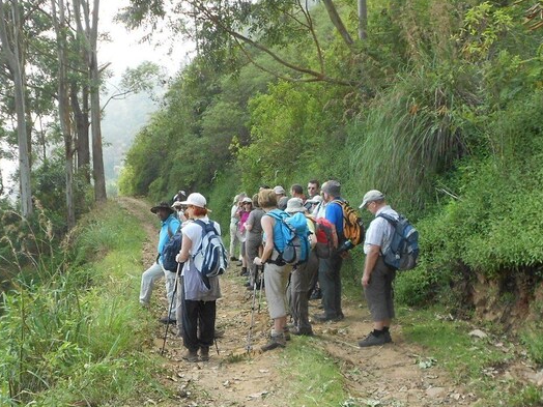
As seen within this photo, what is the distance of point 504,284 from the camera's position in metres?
6.48

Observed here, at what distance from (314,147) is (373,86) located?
3491 mm

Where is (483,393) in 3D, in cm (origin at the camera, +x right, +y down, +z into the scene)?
(185, 166, 511)

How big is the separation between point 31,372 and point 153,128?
1261 inches

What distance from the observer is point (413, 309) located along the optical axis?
793cm

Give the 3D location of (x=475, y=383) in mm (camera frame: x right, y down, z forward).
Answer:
(1835, 1630, 5281)

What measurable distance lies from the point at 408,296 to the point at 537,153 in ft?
8.30

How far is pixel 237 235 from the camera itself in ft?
45.3

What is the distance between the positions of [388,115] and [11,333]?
6027 millimetres

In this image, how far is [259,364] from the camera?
247 inches

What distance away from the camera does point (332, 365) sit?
5.94 meters

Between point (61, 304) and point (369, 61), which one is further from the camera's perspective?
point (369, 61)

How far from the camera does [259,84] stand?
23.4 meters

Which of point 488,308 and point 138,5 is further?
point 138,5

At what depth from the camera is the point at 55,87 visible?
25.7 meters

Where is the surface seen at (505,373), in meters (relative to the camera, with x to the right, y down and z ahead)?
(2.11, 1.54, 5.33)

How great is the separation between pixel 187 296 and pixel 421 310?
3.29 m

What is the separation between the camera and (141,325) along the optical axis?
680 centimetres

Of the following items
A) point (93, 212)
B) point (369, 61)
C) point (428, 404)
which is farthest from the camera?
point (93, 212)

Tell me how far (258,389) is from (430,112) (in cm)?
466

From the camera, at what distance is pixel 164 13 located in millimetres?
11853

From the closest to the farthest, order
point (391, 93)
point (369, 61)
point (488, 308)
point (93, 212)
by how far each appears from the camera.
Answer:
point (488, 308) → point (391, 93) → point (369, 61) → point (93, 212)

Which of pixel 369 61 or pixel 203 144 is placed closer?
pixel 369 61
